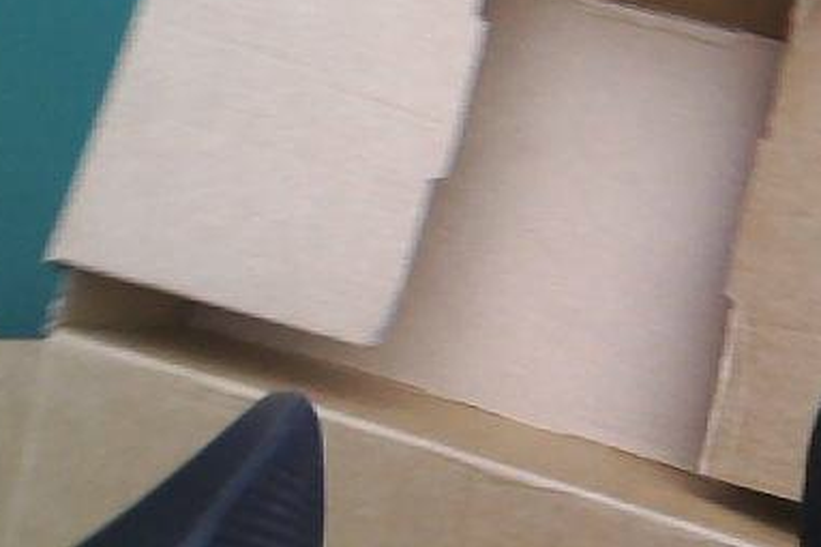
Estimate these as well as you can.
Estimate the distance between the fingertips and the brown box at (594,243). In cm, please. 29
